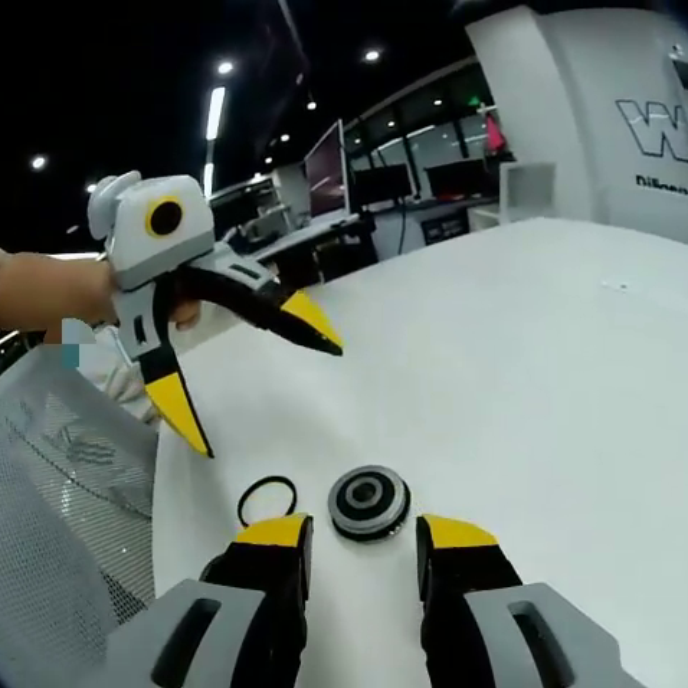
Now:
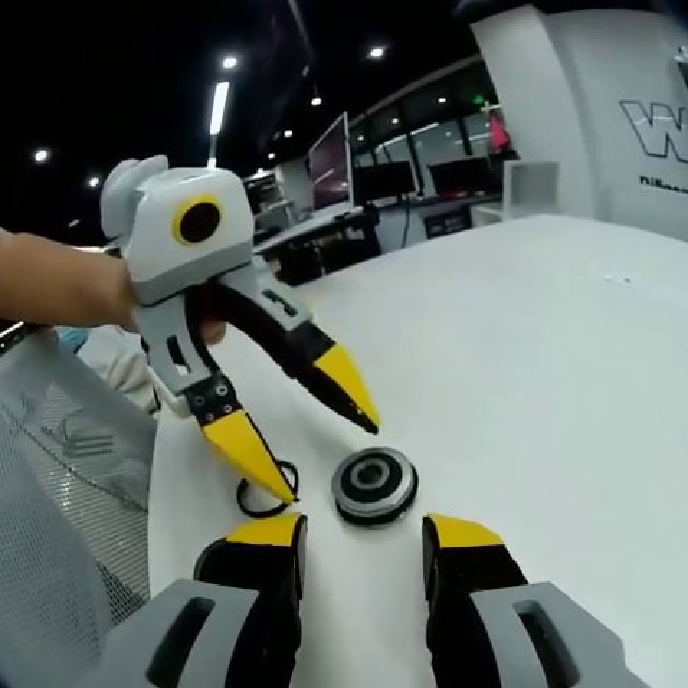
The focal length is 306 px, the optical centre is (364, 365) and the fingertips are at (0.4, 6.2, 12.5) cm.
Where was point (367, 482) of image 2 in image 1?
[362, 501]
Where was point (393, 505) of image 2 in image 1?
[386, 521]
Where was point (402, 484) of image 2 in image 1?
[395, 501]
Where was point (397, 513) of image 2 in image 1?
[391, 528]
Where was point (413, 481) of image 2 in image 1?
[406, 498]
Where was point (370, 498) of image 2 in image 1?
[365, 516]
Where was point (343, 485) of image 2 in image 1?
[338, 503]
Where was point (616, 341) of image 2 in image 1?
[612, 350]
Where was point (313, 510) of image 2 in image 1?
[315, 518]
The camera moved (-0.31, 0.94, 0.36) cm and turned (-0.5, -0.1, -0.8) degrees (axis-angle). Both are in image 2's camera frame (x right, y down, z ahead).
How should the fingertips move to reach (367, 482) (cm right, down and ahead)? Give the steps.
Match in image 1: (362, 501)
Lens distortion: too large to triangulate
Depth by eye ≈ 14.0 cm
Right of the camera ≈ 0.1 cm
Down from the camera ≈ 5.7 cm
Offset = (right, down, depth) − fingertips = (0.1, 5.7, 14.0) − (0.4, 6.2, 12.5) = (-0.3, -0.5, 1.5) cm
Between the fingers? maybe
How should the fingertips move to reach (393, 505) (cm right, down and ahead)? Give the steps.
Match in image 1: (386, 521)
Lens distortion: too large to triangulate
Depth by eye ≈ 12.9 cm
Right of the camera ≈ 1.3 cm
Down from the camera ≈ 6.4 cm
Offset = (right, down, depth) − fingertips = (1.3, 6.4, 12.9) − (0.4, 6.2, 12.5) = (0.9, 0.2, 0.4) cm
Between the fingers? yes
